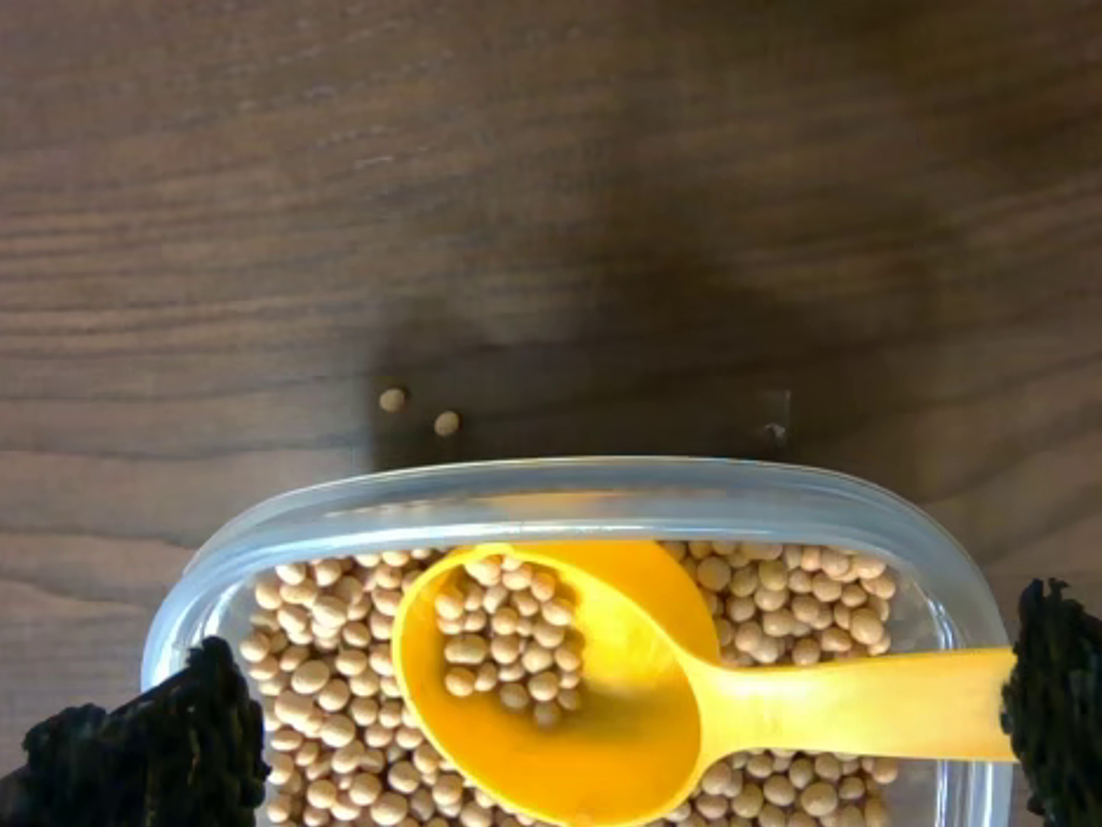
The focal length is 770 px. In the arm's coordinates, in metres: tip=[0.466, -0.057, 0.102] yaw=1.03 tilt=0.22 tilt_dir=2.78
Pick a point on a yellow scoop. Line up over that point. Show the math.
Yellow scoop: at (600, 774)
Spot straight below the gripper: (616, 566)
Gap right in the image ≈ -0.003 m
Gap up in the image ≈ -0.055 m
Image right, in the arm's axes = (cos(yaw), sin(yaw)) = (cos(1.03), sin(1.03)) = (0.515, 0.857)
Image up, in the arm's axes = (-sin(yaw), cos(yaw)) = (-0.857, 0.515)
Move = gap right × image right + gap up × image up = -0.003 × (0.515, 0.857) + (-0.055) × (-0.857, 0.515) = (0.046, -0.031) m
Target = tip + move = (0.466, -0.057) + (0.046, -0.031) = (0.512, -0.088) m
Length of the move = √(0.046² + (-0.031)²) = 0.055 m
Lined up before moving (within 0.02 m)? 0.055 ≥ 0.02, so no
